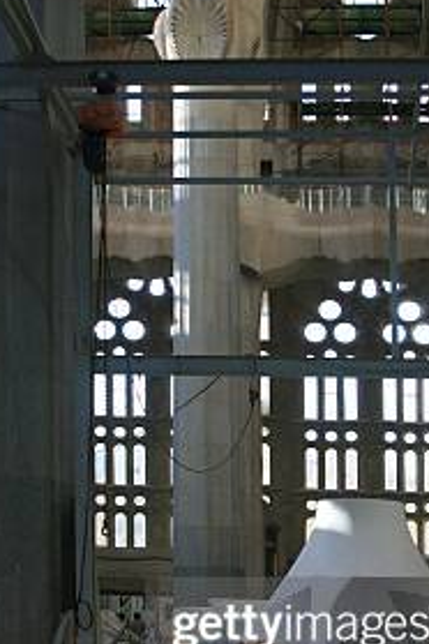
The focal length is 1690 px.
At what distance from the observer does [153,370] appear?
17.9 meters

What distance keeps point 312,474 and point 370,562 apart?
1052 inches

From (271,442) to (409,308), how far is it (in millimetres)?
4947

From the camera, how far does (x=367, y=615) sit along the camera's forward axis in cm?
1688

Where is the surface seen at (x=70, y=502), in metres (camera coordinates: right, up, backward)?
(-1.39, -1.73, -16.30)

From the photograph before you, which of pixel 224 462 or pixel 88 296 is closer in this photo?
pixel 88 296

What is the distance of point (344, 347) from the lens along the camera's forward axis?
43.3m

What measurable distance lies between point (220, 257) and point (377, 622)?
12938mm

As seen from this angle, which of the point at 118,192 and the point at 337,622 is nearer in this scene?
the point at 337,622

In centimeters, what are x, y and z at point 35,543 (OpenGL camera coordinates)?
(-166, -205, -1564)

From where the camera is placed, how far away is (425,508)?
140 ft

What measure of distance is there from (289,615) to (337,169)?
2712cm

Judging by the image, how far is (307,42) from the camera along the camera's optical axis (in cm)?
4512

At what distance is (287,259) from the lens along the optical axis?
118ft

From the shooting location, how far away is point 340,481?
4316cm

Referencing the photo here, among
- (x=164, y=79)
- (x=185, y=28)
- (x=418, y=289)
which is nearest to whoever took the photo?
(x=164, y=79)

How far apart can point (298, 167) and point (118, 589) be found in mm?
11369

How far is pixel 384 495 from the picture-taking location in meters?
42.2

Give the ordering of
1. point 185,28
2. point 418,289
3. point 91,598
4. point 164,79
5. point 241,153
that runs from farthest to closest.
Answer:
point 418,289, point 241,153, point 185,28, point 91,598, point 164,79

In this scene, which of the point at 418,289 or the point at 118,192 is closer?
the point at 118,192

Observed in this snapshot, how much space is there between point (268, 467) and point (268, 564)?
8.13 feet

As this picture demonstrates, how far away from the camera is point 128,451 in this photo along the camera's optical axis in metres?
42.6

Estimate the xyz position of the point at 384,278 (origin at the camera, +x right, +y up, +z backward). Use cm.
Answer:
(416, 107, -4153)
